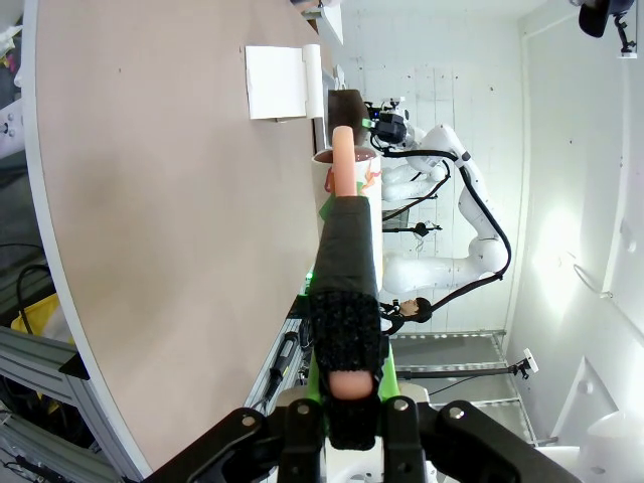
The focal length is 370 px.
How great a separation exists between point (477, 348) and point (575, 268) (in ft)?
6.326

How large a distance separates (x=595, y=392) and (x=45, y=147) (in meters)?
3.065

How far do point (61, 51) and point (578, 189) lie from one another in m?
3.197

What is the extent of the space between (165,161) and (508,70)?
4112 mm

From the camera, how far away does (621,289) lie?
182.8 cm

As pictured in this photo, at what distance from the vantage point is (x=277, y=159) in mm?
581

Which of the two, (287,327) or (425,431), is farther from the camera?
(287,327)

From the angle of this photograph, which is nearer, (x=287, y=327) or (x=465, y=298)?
(x=287, y=327)

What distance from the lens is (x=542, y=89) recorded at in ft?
9.314

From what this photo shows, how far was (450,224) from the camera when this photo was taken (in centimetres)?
384.0

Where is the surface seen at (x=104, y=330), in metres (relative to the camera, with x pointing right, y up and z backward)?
(-0.142, -0.055, -0.204)

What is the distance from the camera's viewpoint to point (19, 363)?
367 millimetres

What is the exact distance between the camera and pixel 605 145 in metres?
1.963

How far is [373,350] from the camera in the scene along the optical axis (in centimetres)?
9.4

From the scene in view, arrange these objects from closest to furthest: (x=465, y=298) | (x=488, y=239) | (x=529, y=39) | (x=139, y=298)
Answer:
(x=139, y=298), (x=488, y=239), (x=529, y=39), (x=465, y=298)

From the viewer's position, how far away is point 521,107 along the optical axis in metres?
3.364

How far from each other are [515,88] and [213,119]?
13.185 ft

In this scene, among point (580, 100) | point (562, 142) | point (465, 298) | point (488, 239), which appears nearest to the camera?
point (488, 239)

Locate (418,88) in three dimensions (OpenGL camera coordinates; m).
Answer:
(1.027, 1.713, -3.600)

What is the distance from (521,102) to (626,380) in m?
2.984

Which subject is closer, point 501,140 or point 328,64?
point 328,64

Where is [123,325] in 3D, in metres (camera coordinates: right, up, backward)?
(-0.139, -0.055, -0.224)

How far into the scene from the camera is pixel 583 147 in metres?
2.281
